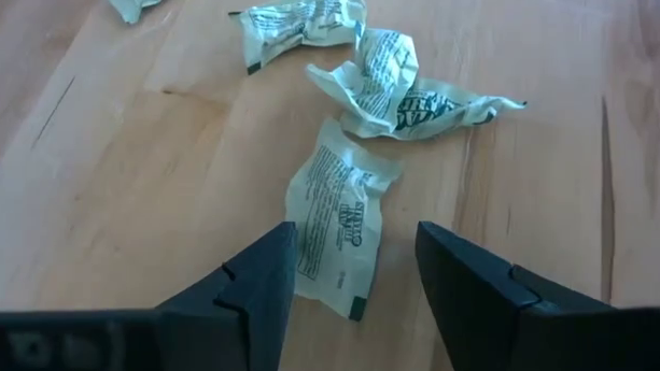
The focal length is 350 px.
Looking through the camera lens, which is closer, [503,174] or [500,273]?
[500,273]

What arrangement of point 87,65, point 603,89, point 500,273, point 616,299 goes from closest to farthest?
point 500,273, point 616,299, point 603,89, point 87,65

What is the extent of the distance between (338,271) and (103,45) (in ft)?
0.479

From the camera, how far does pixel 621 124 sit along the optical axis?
4.58 inches

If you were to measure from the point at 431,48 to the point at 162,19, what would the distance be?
0.119 m

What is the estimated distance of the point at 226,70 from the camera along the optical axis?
14.3 centimetres

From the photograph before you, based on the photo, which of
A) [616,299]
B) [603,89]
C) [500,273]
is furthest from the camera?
[603,89]

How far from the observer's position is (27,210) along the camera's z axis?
0.131 m

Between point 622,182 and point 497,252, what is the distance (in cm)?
4.7

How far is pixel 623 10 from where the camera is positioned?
13.1 cm

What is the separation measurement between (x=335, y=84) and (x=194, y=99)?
65 millimetres

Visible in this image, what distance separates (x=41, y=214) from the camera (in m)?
0.130

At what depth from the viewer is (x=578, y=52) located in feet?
0.418

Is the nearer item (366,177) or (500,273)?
(500,273)

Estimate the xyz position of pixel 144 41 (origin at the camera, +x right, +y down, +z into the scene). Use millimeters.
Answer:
(-82, -64, 153)

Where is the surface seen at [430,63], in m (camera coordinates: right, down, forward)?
(0.038, -0.046, 0.133)

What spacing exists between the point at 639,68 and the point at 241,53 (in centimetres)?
14.8

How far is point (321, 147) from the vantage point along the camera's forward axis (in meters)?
0.117

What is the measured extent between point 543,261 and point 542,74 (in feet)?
0.222

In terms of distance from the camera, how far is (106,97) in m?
0.145

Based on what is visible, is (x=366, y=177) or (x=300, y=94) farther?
(x=300, y=94)

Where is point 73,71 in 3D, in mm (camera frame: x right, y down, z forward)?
(-112, -50, 152)

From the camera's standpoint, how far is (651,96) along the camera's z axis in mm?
118
